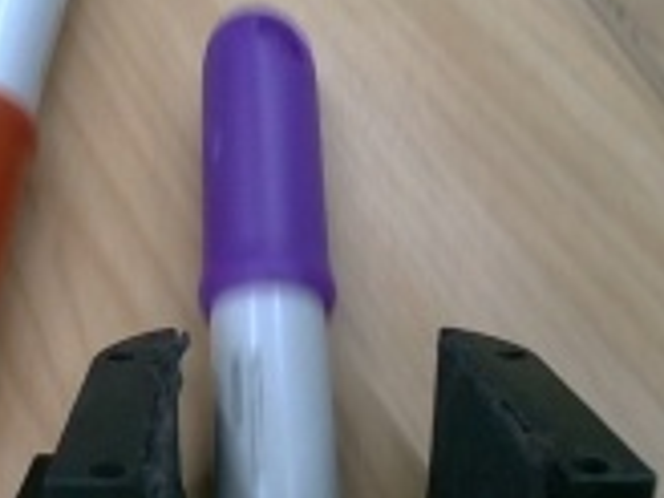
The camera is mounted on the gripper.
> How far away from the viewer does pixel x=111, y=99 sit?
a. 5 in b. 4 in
a. 5 in
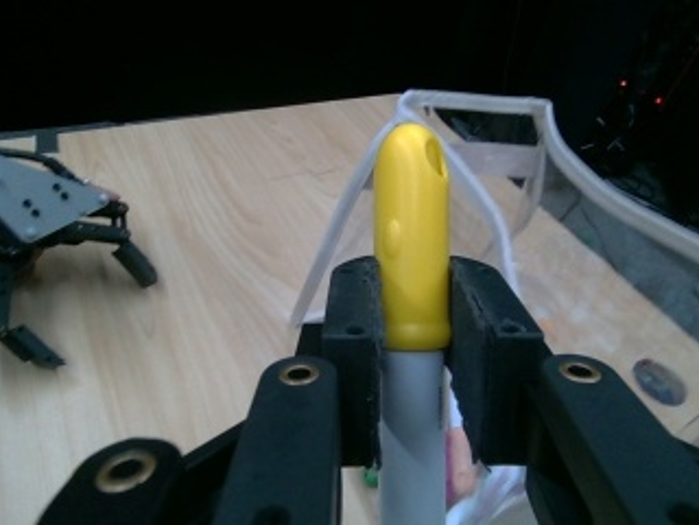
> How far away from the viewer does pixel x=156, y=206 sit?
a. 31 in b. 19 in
b. 19 in
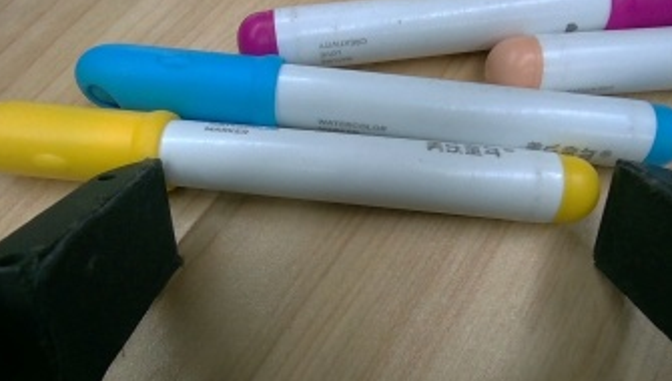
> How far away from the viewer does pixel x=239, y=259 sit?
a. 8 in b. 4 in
b. 4 in
